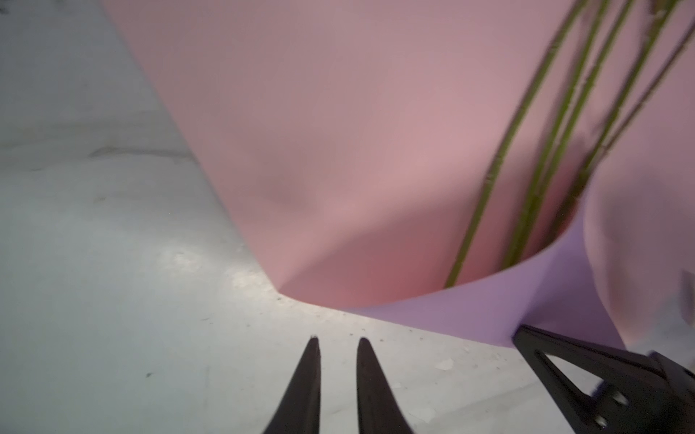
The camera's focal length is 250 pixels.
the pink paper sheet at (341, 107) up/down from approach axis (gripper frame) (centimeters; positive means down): -8
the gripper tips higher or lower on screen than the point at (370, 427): higher
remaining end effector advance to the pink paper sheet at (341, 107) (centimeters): 9
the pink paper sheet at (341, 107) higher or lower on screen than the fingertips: higher
